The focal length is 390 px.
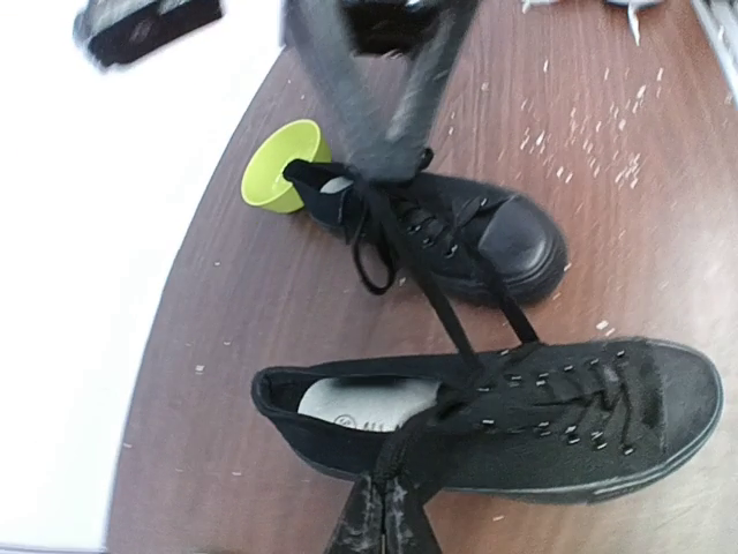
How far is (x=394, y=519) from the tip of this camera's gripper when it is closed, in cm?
2.4

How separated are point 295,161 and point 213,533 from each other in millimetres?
383

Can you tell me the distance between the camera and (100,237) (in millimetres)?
473

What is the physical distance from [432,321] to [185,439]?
0.32 m

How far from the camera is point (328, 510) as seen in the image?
276 millimetres

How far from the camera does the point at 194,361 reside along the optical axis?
1.416 feet

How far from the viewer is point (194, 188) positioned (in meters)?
0.60

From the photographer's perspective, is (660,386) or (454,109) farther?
(454,109)

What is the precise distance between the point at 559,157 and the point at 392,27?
0.22m

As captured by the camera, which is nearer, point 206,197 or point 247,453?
point 247,453

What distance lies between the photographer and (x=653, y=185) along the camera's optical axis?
0.775 ft

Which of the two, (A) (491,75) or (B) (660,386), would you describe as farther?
(A) (491,75)

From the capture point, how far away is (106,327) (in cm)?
48.9

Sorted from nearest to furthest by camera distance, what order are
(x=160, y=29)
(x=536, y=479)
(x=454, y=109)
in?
(x=160, y=29), (x=536, y=479), (x=454, y=109)

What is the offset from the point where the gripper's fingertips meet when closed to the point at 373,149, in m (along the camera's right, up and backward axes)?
(-0.003, 0.096, -0.022)

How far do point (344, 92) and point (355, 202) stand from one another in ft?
0.61

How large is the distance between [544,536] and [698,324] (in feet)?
0.55

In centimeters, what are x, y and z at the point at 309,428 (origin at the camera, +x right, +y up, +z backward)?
(-3.2, -6.4, -16.8)

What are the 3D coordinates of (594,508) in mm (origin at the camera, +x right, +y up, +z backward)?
(132, -135, -187)

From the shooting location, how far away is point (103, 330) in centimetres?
48.4

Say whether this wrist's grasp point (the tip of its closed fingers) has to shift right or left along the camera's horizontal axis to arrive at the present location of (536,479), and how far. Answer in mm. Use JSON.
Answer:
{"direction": "right", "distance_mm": 72}

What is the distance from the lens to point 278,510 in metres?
0.30

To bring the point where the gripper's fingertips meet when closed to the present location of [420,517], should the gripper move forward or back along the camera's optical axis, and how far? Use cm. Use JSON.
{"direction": "back", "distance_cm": 2.3}

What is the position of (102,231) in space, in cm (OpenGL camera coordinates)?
(-41.2, 8.6, -47.4)

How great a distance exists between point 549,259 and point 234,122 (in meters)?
0.64

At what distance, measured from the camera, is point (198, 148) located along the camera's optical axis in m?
0.59

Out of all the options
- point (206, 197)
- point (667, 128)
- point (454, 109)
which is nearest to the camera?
point (667, 128)
